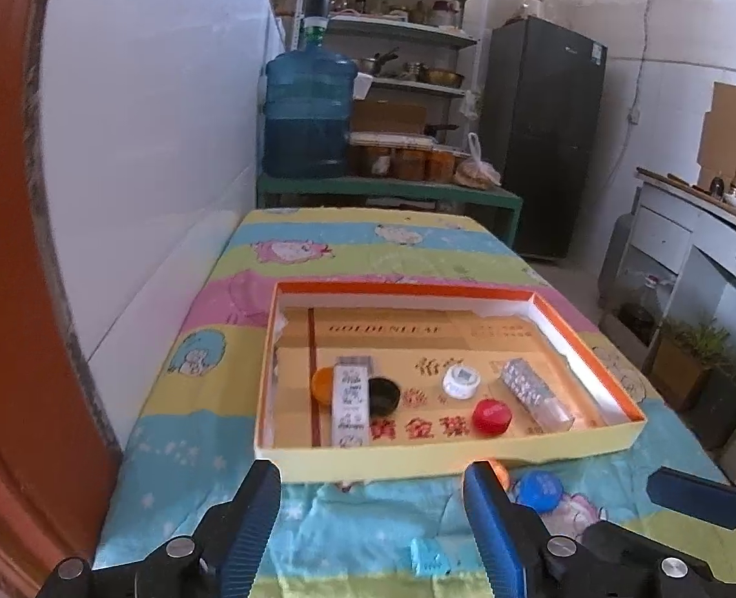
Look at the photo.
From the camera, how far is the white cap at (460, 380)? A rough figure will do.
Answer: ~31cm
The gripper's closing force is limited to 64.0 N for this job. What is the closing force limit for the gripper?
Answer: 64.0 N
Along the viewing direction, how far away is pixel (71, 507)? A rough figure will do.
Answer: ~15cm
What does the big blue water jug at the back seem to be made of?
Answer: Clear blue plastic
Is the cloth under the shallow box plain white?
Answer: No, the cloth has colourful stripes and cartoon prints.
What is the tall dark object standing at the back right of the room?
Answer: A fridge
